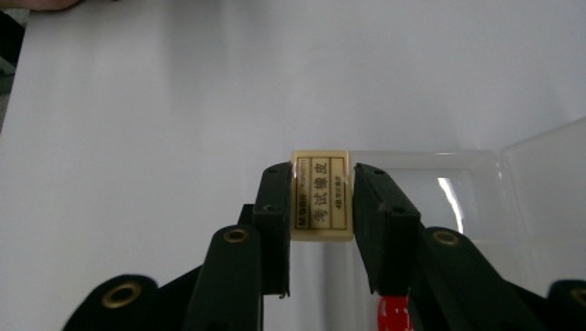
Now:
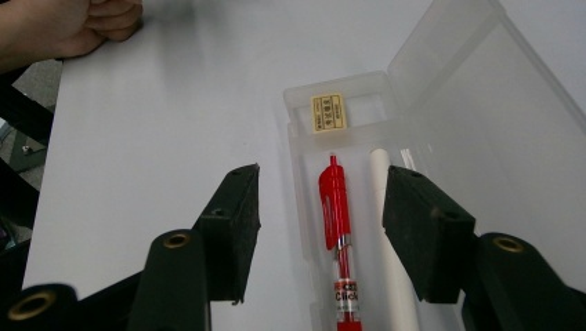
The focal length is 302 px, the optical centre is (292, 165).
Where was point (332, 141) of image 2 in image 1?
hidden
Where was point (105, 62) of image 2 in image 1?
[89, 29]
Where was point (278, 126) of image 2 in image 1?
hidden
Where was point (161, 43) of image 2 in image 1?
[169, 17]
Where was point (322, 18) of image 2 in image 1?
[394, 32]
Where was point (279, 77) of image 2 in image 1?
[328, 112]
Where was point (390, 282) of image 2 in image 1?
out of view
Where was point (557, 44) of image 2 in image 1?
out of view
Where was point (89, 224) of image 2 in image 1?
[42, 284]
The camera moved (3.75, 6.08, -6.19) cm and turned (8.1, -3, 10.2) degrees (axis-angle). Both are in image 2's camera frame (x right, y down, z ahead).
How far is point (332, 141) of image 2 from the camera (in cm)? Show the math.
In image 1: hidden, so can't triangulate
Estimated depth ≈ 20.5 cm
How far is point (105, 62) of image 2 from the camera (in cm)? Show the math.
In image 1: (89, 29)
Lens distortion: small
Without the rotation = (89, 29) rotated by (-8.1, 3, -10.2) degrees = (104, 114)
Shift in y = 114 - 62 = 52 px
Pixels from centre = 114 - 165 = -51 px
Depth = (focal length · move down - pixels from centre · move ahead) / shift = (302 · 6.08 - (-51) · (-6.19)) / 52 = (1836.16 - 315.69) / 52 = 1520.47 / 52 = 29.2 cm
